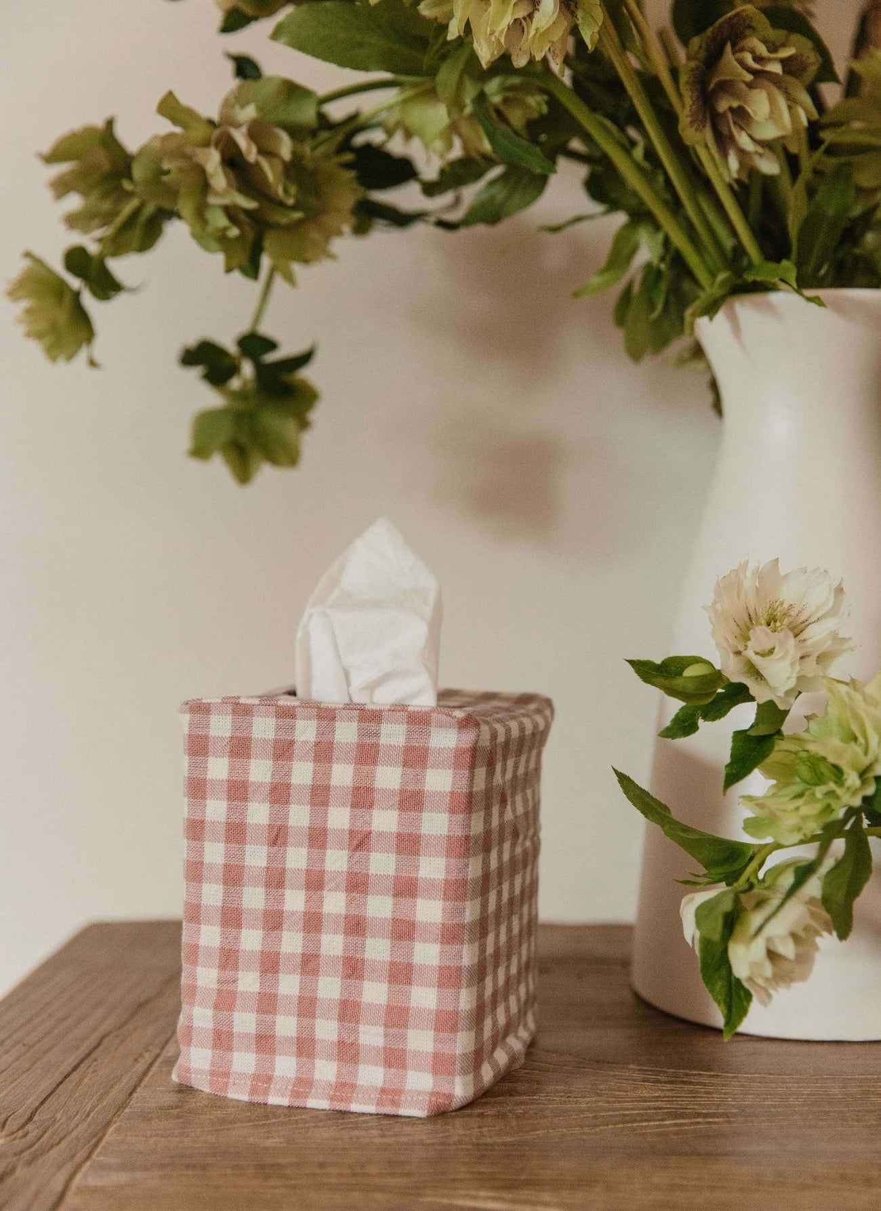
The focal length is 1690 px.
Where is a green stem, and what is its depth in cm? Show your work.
Pixel: (661, 141)
Edges: (602, 24), (721, 269)
Span in pixels = √((721 − 602)² + (269 − 24)²) = 272 px
Real span ≈ 10.1 cm
Depth = focal length × real span ÷ span in pixels = 1690 × 10.1 ÷ 272 = 62.8 cm
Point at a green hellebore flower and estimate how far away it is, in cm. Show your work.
Pixel: (251, 176)
Edges: (152, 139), (350, 217)
Span in pixels = √((350 − 152)² + (217 − 139)²) = 213 px
Real span ≈ 8.5 cm
Depth = focal length × real span ÷ span in pixels = 1690 × 8.5 ÷ 213 = 67.4 cm
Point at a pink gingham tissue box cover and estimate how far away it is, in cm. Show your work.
Pixel: (359, 898)
Edges: (326, 1108), (392, 709)
Span in pixels = √((392 − 326)² + (1108 − 709)²) = 404 px
Real span ≈ 14.1 cm
Depth = focal length × real span ÷ span in pixels = 1690 × 14.1 ÷ 404 = 59.0 cm
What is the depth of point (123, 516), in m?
0.83
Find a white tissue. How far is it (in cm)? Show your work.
Pixel: (371, 626)
Edges: (354, 701), (395, 529)
Span in pixels = √((395 − 354)² + (701 − 529)²) = 177 px
Real span ≈ 6.5 cm
Depth = focal length × real span ÷ span in pixels = 1690 × 6.5 ÷ 177 = 62.1 cm
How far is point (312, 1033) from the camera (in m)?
0.59
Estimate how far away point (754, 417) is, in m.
0.66
